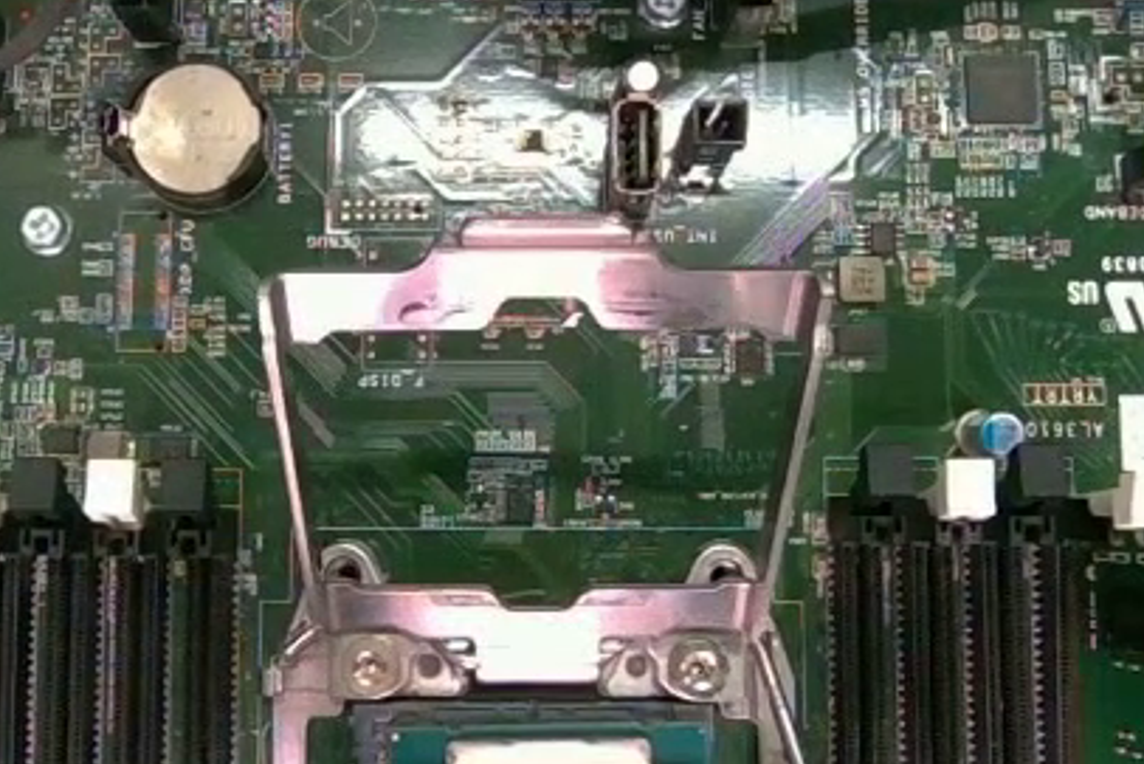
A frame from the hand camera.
As far as I can tell, the green motherboard is 16.9cm from the camera.
A grasp on the chip at pixel (1004, 94) requires a jaw opening of about 1.2cm.
From the lens, the chip at pixel (1004, 94) is about 17.1cm away.
